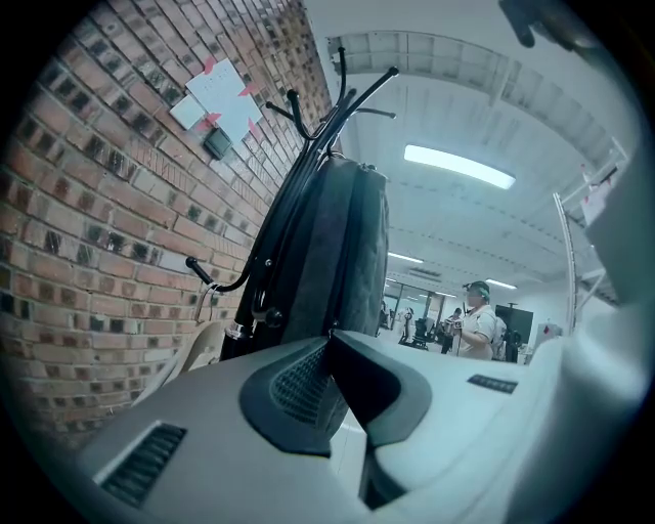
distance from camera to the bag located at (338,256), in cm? Around 13.3 centimetres
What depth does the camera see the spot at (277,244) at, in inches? Around 9.1 inches
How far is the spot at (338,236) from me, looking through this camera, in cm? Around 13.7 centimetres
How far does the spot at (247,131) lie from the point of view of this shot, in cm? Around 47.1 centimetres
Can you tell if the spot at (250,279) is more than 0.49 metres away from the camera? No
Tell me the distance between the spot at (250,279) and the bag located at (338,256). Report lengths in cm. Around 16.6 centimetres
